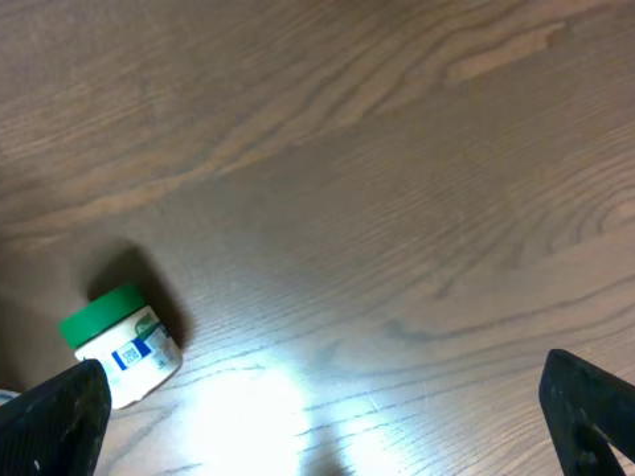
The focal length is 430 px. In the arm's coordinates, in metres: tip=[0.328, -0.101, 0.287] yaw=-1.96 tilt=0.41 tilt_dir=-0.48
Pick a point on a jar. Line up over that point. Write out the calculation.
Jar: pixel (115, 335)
Where the gripper would land: (305, 267)
Gap right in the picture ≈ -0.143 m
Gap up in the picture ≈ -0.045 m
Picture right, in the arm's axes = (cos(yaw), sin(yaw)) = (cos(-1.96), sin(-1.96)) = (-0.379, -0.925)
Picture up, in the arm's axes = (-sin(yaw), cos(yaw)) = (0.925, -0.379)
Move = gap right × picture right + gap up × picture up = -0.143 × (-0.379, -0.925) + (-0.045) × (0.925, -0.379) = (0.013, 0.149) m
Goal = tip + move = (0.328, -0.101) + (0.013, 0.149) = (0.341, 0.048) m
Distance to move = √(0.013² + 0.149²) = 0.150 m
Lined up before the move (within 0.02 m)? 0.150 ≥ 0.02, so no
